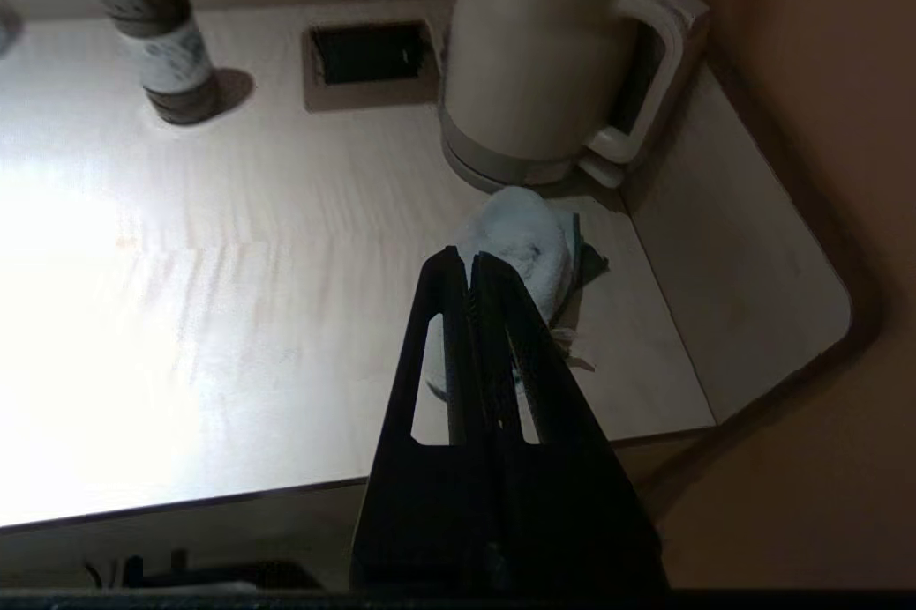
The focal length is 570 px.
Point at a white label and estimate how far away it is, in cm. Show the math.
Pixel: (172, 60)
Endpoints: (138, 68), (204, 45)
Span in the image = sqrt((204 - 138)^2 + (68 - 45)^2) = 70 px
Actual span: about 5.8 cm
Distance from the camera = focal length * actual span / span in the image = 570 * 5.8 / 70 = 47.2 cm
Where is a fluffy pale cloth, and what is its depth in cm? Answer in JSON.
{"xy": [517, 229], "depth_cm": 39.0}
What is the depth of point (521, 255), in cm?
38.0
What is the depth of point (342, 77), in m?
0.565
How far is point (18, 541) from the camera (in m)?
0.375
